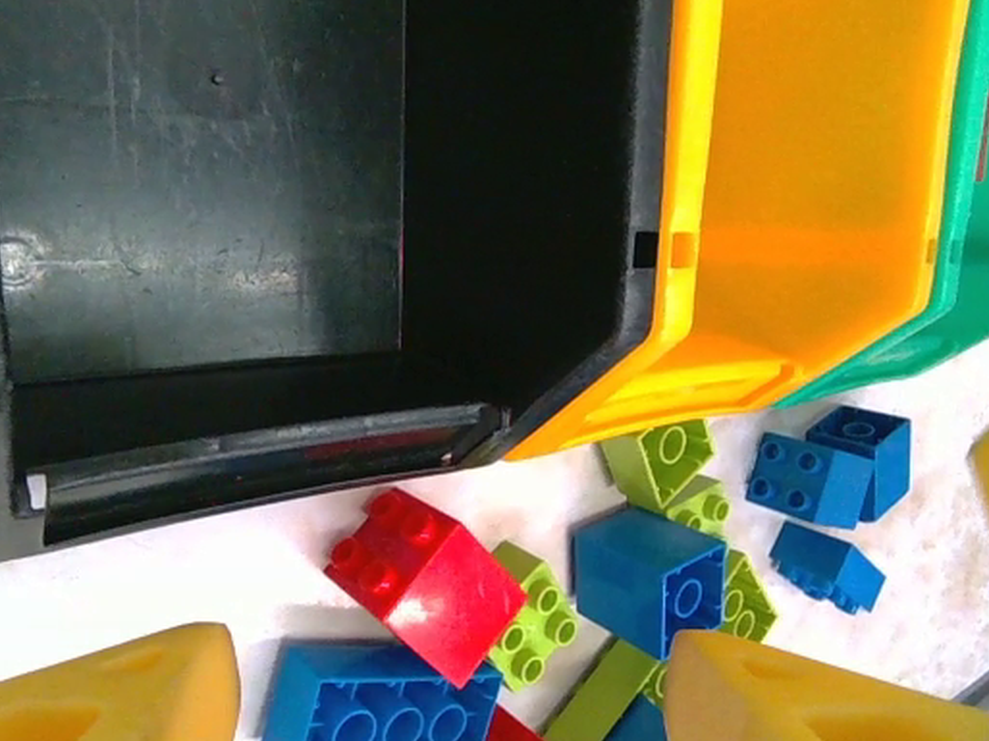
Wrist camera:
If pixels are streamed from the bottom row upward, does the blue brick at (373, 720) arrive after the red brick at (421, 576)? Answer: no
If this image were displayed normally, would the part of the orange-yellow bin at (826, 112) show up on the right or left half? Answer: right
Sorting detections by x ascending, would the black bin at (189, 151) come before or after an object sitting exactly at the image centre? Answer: before
